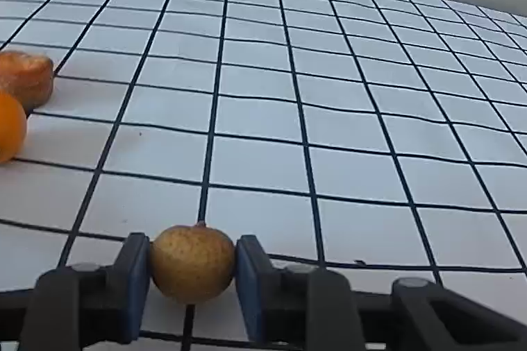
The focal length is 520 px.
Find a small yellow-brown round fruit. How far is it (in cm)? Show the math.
Position in the image: (192, 262)
Edges: (189, 225), (197, 304)
Apparent size = sqrt((197 - 189)^2 + (304 - 225)^2) = 79 px
True size: about 2.2 cm
Distance = focal length * true size / apparent size = 520 * 2.2 / 79 = 14.5 cm
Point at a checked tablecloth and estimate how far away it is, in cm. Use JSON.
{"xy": [413, 103], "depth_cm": 30.6}
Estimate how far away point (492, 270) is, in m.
0.186
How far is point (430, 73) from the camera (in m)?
0.347
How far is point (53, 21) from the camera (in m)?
0.368
